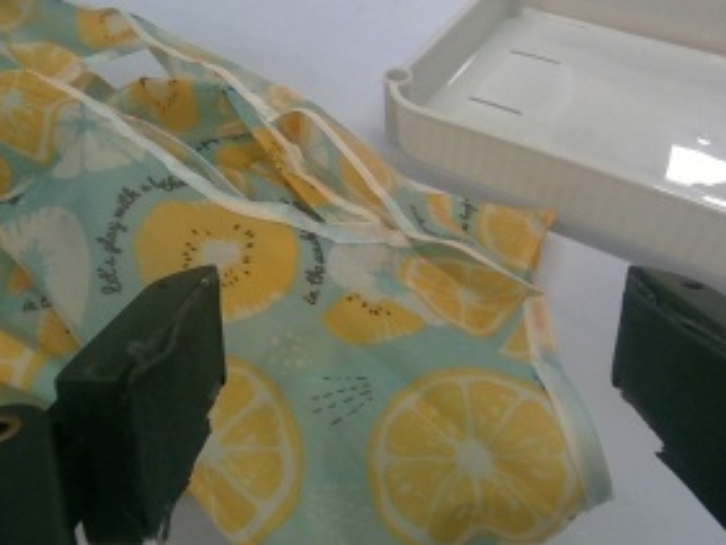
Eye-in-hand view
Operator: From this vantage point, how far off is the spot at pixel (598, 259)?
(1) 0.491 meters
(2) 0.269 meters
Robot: (2) 0.269 meters
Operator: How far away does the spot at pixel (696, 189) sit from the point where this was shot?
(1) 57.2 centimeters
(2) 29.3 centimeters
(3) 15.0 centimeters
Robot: (2) 29.3 centimeters
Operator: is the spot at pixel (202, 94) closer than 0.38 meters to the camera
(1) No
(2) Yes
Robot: (2) Yes
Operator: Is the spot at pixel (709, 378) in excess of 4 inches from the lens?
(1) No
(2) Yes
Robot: (1) No
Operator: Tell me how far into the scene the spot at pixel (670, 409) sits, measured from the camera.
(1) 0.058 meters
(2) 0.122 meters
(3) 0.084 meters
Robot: (3) 0.084 meters
